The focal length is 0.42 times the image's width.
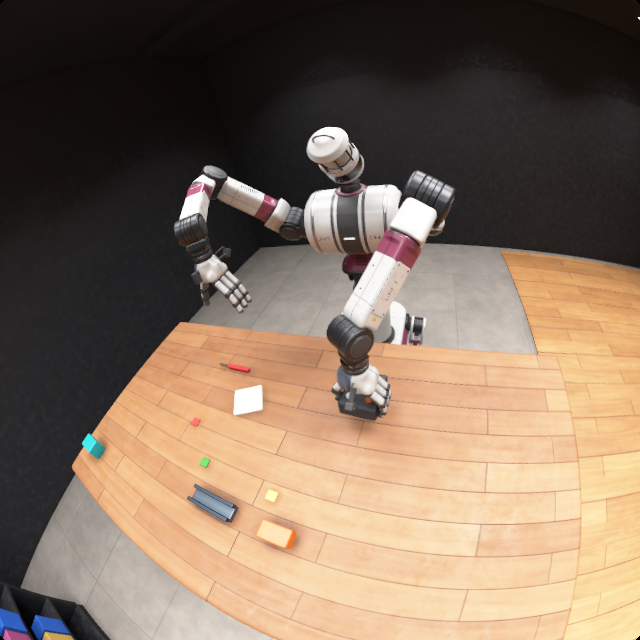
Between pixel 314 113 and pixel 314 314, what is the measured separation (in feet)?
7.454

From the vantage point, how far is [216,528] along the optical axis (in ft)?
1.693

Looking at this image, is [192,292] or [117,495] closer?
[117,495]

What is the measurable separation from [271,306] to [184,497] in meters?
2.193

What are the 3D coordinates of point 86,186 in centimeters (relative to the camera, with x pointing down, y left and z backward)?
(-112.0, 195.8, -147.3)

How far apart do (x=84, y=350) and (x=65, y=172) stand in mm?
1502

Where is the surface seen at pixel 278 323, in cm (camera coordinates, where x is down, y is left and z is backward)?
(3.2, 37.8, -244.7)

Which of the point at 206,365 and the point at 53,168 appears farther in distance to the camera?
the point at 53,168

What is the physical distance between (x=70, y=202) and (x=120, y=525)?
7.488 feet

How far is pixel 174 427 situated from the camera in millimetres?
792

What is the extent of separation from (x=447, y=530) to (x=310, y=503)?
0.330 m

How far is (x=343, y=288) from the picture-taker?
104.95 inches

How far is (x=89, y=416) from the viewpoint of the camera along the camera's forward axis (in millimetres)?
1663

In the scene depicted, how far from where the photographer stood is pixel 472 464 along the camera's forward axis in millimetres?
527

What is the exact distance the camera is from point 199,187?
26.85 inches

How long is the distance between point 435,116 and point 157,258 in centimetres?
319.4

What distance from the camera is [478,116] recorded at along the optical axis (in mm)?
1868

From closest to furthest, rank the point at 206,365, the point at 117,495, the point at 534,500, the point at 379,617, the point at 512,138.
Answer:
the point at 379,617 < the point at 534,500 < the point at 117,495 < the point at 206,365 < the point at 512,138

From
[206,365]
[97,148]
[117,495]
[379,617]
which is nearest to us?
[379,617]

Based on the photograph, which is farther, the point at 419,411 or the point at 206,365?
the point at 206,365

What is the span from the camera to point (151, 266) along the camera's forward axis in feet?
7.505

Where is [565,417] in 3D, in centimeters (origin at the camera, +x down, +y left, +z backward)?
(27.9, -70.3, -51.3)

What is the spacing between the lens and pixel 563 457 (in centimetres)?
43.7
